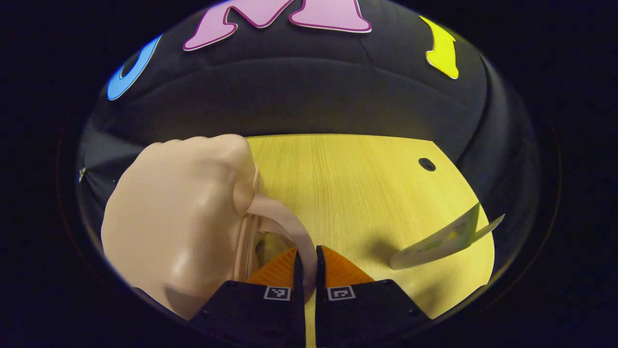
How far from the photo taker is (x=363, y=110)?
0.314m

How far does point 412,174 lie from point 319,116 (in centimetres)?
26.0

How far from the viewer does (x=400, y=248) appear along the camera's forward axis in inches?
7.19

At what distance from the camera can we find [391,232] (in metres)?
0.204

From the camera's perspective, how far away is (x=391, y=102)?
28.6 cm

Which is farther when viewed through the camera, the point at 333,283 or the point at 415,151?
the point at 415,151

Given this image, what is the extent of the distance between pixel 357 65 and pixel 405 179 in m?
0.283

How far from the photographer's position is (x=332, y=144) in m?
0.357

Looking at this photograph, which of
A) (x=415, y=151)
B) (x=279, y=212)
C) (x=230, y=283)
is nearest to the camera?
(x=230, y=283)

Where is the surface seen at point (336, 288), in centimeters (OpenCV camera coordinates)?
(1.6, 7.1, 6.4)

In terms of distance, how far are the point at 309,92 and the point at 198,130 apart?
317mm

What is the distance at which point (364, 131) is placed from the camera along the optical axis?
37.6 centimetres

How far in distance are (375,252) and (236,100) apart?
0.415 m

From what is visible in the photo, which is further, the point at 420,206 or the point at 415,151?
the point at 415,151

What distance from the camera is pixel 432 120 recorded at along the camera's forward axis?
1.037ft

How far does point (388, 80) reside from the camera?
238 mm

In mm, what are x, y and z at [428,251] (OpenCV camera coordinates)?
(114, 80, 97)

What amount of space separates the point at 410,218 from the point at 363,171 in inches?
5.50

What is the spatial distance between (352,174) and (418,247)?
0.647ft

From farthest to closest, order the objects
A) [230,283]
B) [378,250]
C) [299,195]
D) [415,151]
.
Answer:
[415,151]
[299,195]
[378,250]
[230,283]

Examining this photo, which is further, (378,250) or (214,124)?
(214,124)

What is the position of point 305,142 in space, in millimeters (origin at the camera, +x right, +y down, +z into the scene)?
(-8, -93, 359)

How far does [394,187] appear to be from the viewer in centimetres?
26.8
